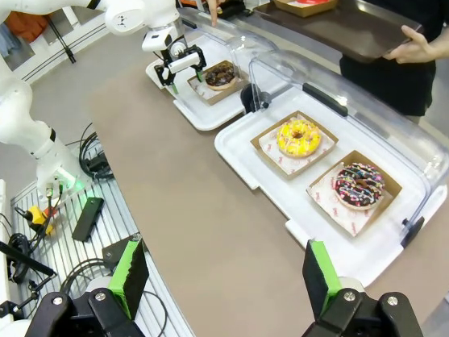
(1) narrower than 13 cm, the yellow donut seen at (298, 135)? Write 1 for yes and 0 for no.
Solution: 1
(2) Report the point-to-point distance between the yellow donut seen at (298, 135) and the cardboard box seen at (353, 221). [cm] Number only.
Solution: 22.0
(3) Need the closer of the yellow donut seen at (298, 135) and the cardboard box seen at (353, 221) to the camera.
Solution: cardboard box
